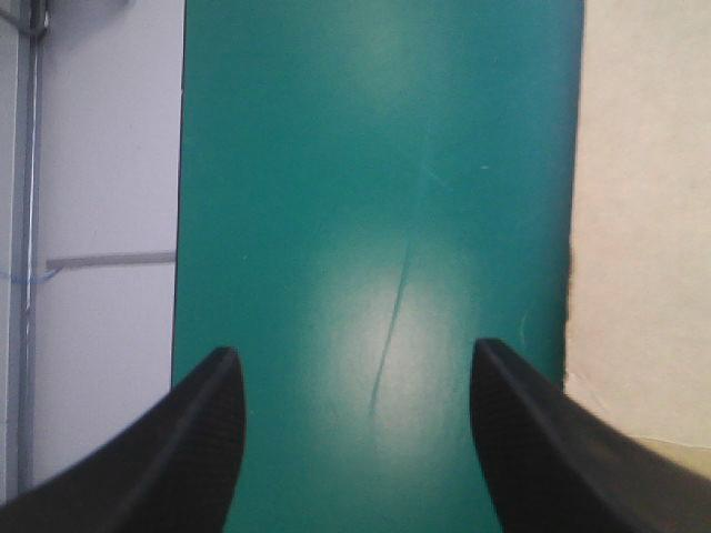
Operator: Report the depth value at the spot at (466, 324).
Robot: 30.2 centimetres
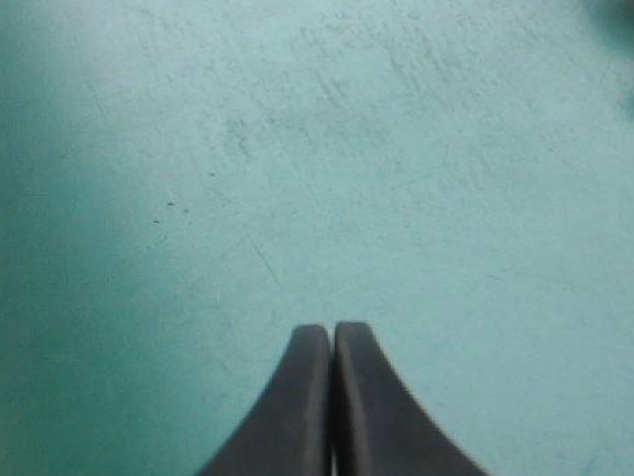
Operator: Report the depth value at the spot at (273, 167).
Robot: 38.7 centimetres
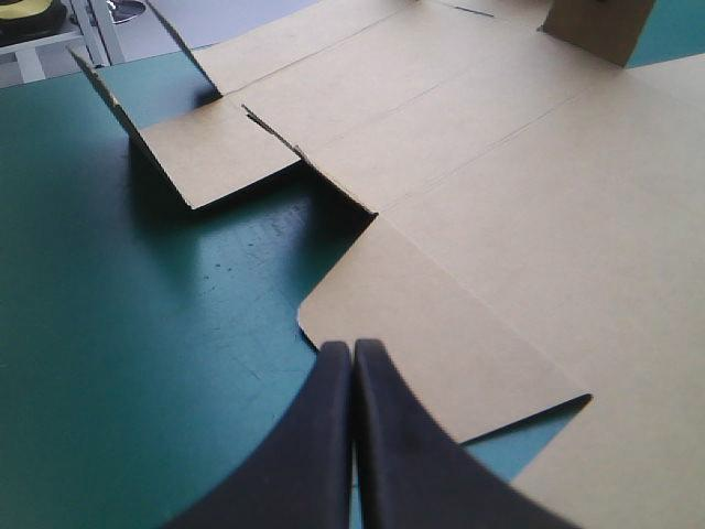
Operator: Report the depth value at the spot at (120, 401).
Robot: 31.0 centimetres
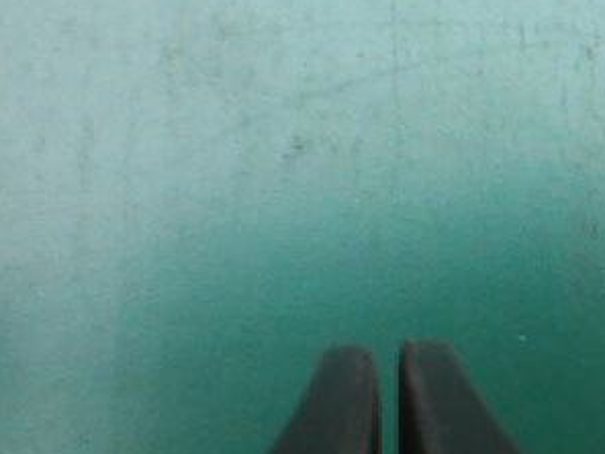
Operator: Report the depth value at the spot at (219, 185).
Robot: 26.9 centimetres
